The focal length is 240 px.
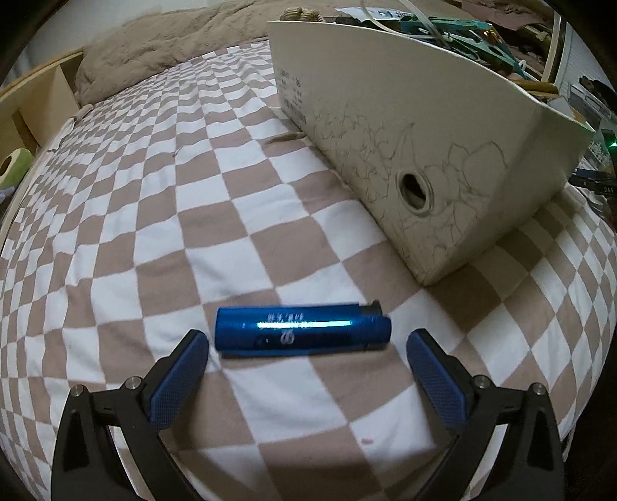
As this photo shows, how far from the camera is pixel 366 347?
10.2 cm

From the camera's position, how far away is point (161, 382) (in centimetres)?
6.4

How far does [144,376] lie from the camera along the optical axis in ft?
0.293

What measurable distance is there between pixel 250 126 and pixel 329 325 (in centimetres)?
21.6

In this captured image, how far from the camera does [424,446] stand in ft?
0.236

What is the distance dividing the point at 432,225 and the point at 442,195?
1.7cm

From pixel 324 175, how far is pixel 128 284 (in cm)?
15.6

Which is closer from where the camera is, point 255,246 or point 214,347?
point 214,347

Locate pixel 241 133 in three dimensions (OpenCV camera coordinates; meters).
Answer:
(-0.066, -0.132, 0.207)

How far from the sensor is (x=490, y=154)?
5.1 cm

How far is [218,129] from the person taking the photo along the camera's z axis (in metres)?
0.216

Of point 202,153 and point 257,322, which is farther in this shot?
point 202,153

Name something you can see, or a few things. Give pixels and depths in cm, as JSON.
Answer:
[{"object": "shiny blue lighter", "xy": [303, 328], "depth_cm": 9.9}, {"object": "cream cardboard box", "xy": [417, 153], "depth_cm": 8.4}]

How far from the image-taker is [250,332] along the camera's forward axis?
0.097 metres

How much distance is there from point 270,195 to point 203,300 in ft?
0.269

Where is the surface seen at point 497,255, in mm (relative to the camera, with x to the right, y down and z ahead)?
(133, -6, 126)

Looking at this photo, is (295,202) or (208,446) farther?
(295,202)

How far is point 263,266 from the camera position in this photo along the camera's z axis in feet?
0.412
